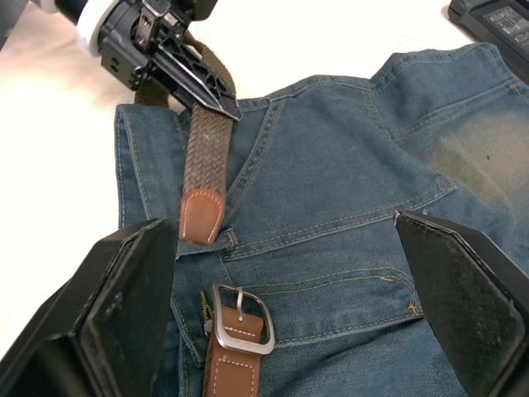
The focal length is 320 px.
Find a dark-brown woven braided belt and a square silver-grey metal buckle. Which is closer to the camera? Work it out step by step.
Dark-brown woven braided belt: at (205, 152), depth: about 23.9 cm
Square silver-grey metal buckle: at (240, 318), depth: about 19.1 cm
Compare the depths: 19.1 < 23.9
Closer to the camera: square silver-grey metal buckle
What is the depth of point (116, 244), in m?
0.072
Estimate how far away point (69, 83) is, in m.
0.312
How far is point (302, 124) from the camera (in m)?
0.306
